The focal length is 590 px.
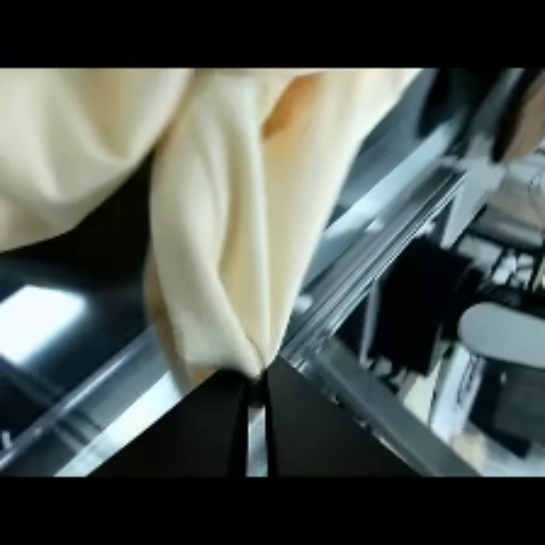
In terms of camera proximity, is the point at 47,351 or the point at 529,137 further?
the point at 529,137

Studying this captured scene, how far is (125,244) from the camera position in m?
0.293

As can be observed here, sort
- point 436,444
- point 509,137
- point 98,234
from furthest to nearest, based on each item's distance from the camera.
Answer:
point 509,137 > point 436,444 > point 98,234

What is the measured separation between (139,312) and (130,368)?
3.8cm

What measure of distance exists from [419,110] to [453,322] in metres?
0.213

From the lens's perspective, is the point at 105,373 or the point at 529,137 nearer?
the point at 105,373

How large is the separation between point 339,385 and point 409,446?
0.266 feet

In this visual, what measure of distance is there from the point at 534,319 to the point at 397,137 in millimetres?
208

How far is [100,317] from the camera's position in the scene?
303 millimetres

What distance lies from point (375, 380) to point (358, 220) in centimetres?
14.6

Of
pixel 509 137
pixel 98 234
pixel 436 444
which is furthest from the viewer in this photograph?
pixel 509 137

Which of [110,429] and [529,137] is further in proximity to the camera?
[529,137]

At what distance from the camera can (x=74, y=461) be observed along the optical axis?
1.089ft

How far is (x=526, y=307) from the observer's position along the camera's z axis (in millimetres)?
543

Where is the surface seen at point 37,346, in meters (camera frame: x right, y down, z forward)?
(-0.101, 0.030, 0.272)

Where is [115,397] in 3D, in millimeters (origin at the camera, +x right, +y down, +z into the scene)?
(-81, 68, 343)

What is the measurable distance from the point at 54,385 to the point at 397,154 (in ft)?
1.242

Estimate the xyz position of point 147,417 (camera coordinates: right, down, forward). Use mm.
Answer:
(-69, 88, 379)

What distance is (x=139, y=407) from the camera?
36.8cm

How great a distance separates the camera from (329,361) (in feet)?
1.689

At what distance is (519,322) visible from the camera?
541 millimetres

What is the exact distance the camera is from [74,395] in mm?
309

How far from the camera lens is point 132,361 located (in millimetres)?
343
